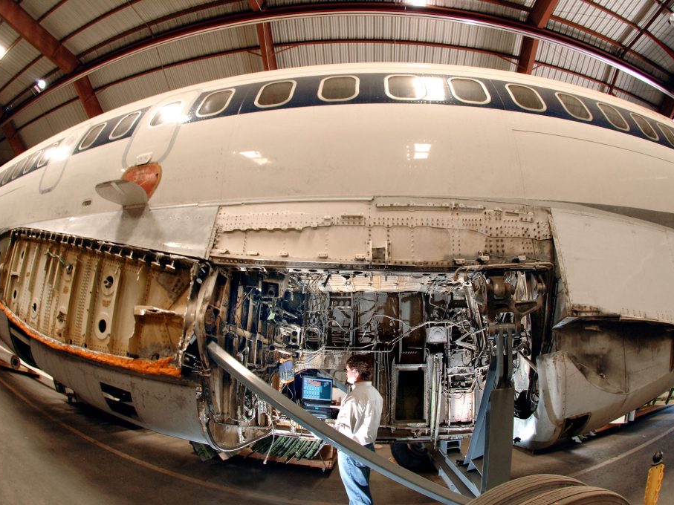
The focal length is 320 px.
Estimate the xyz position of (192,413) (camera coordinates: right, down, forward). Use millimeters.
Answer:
(-1396, 1568, 3198)

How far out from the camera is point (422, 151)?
344 centimetres

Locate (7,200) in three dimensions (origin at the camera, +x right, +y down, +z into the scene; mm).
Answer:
(-5341, -852, 5449)

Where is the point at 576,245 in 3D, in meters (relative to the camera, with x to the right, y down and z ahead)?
(2.38, -0.07, 3.12)

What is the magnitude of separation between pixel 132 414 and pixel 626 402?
530cm

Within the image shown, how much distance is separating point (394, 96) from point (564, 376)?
3497mm

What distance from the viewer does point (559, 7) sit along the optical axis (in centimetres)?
968

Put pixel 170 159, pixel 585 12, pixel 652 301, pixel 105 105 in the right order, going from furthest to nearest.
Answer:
1. pixel 105 105
2. pixel 585 12
3. pixel 170 159
4. pixel 652 301

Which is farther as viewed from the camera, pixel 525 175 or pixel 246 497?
pixel 246 497

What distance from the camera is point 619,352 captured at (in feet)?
10.4

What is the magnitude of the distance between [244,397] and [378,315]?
182cm

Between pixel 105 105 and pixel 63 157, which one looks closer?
pixel 63 157

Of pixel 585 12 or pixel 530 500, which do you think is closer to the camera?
pixel 530 500

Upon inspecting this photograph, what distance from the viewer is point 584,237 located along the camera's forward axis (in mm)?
3157

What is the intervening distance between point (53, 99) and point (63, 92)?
3.05 feet

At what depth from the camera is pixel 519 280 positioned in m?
3.13

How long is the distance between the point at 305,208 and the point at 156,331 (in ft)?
6.47

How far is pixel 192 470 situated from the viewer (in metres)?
4.59

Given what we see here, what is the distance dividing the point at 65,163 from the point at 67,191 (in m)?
0.73

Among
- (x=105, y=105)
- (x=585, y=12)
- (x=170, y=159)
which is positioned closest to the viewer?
(x=170, y=159)

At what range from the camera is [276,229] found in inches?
130

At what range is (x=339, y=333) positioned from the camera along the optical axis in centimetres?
484

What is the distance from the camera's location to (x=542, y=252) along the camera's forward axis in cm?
313
